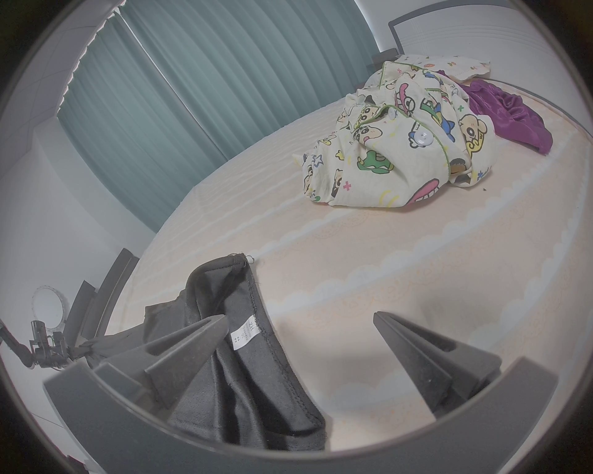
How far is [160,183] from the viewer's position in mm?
1463

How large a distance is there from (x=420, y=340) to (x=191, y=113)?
179.7 centimetres

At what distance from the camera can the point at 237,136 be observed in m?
1.244

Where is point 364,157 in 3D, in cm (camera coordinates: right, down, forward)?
(8.0, -9.3, 16.8)

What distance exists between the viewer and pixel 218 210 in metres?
0.375

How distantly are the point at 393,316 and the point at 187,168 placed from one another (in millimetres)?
1939

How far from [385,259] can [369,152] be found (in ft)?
0.415

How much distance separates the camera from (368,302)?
101 millimetres

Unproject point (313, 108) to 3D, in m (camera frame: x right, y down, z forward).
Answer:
(0.151, -1.095, 1.137)

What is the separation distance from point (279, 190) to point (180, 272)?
0.828ft

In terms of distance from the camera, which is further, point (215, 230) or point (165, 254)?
point (165, 254)

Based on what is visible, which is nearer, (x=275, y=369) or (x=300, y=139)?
(x=275, y=369)

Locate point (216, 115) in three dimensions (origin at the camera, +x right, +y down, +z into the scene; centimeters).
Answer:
(-69.9, -105.4, 109.4)

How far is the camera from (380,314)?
0.273 ft

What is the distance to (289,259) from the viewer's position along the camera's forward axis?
0.162m

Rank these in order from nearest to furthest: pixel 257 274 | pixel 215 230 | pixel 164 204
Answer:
pixel 257 274, pixel 215 230, pixel 164 204

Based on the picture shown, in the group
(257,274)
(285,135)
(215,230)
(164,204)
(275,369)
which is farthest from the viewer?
(164,204)

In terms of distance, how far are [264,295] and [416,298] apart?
126 millimetres

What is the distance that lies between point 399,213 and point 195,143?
1762 mm

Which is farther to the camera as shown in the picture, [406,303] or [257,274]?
[257,274]

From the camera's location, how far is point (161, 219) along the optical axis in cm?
181.1

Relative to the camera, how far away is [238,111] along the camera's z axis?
1.097 metres

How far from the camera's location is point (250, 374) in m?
0.088
